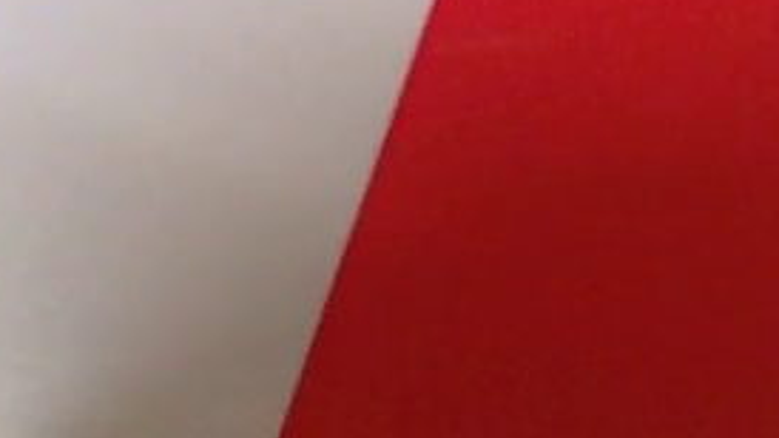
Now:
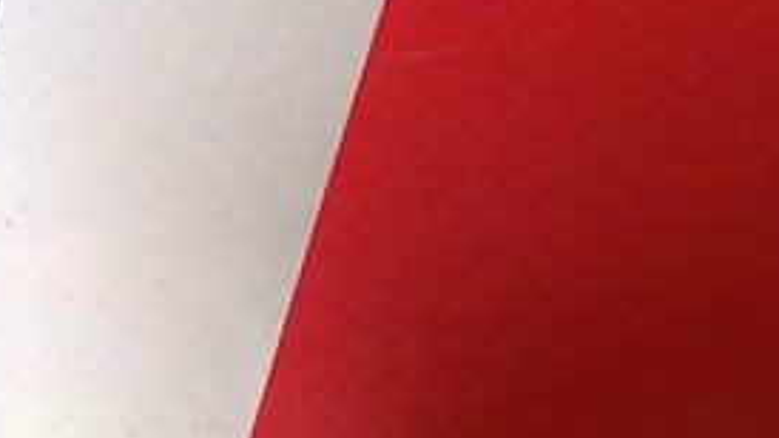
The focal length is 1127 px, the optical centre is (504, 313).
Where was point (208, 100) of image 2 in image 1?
[189, 110]
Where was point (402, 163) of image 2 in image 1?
[455, 179]
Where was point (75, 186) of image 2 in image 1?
out of view
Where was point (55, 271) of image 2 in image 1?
out of view
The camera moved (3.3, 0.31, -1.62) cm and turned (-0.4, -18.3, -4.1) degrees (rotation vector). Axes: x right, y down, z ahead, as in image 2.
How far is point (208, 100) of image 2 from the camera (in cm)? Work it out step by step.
Same point in image 1: (189, 110)
Lens distortion: small
Corrected for the turn = (189, 110) rotated by (0.4, 18.3, 4.1) degrees = (571, 100)
Shift in x = 571 - 208 = 363 px
Pixels from centre = 571 - 504 = 67 px
Depth = (focal length × move right - pixels from centre × move ahead) / shift = (1127 × 3.3 - 67 × (-1.62)) / 363 = (3719.1 - (-108.54)) / 363 = 3827.64 / 363 = 10.5 cm
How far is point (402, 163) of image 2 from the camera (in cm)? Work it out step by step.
Same point in image 1: (455, 179)
Lens distortion: small
Corrected for the turn = (455, 179) rotated by (0.4, 18.3, 4.1) degrees = (834, 176)
Shift in x = 834 - 402 = 432 px
Pixels from centre = 834 - 504 = 330 px
Depth = (focal length × move right - pixels from centre × move ahead) / shift = (1127 × 3.3 - 330 × (-1.62)) / 432 = (3719.1 - (-534.6)) / 432 = 4253.7 / 432 = 9.8 cm
